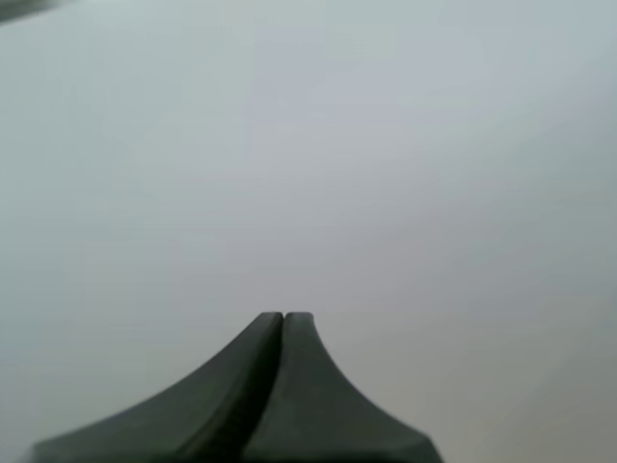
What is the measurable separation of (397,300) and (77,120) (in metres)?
0.447

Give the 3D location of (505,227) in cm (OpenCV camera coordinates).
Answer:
(22.4, -0.4, 48.1)

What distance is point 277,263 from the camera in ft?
1.677

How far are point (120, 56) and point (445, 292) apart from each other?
0.487 meters

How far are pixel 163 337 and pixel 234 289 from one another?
4.02 inches

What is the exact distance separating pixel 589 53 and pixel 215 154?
1.502 ft

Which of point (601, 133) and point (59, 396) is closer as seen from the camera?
point (601, 133)

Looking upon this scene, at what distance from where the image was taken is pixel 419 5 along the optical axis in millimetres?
508

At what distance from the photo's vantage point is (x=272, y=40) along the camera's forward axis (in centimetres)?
52.6

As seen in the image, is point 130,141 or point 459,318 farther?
point 130,141

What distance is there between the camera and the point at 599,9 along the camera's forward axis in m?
0.484

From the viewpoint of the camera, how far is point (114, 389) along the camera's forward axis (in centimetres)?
53.1

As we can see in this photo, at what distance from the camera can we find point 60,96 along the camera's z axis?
55.2 centimetres

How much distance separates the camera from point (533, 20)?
49.2cm

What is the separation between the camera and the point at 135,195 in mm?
535

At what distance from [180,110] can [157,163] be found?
0.071 m

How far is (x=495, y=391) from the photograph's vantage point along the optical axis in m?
0.475

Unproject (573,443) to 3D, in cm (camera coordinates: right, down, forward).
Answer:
(29.1, 23.3, 46.2)

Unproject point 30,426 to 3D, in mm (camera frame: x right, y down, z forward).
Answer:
(-333, 234, 543)

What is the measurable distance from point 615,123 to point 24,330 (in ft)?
2.433
